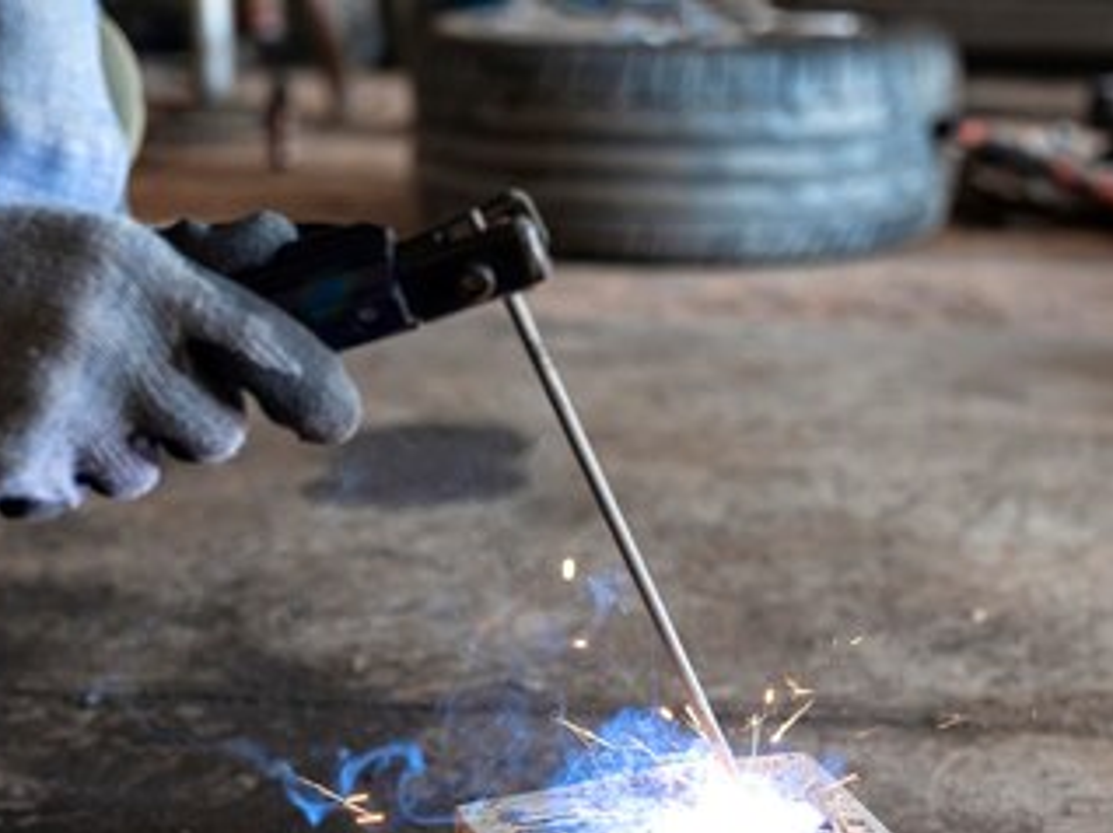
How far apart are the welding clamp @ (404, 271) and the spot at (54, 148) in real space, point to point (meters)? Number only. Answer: 0.417
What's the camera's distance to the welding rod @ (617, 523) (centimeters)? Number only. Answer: 114.3
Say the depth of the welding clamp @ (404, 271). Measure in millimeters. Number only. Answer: 1036
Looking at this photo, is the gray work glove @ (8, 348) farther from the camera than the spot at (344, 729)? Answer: no
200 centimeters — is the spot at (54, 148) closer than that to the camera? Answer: yes
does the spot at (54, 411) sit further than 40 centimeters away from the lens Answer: yes
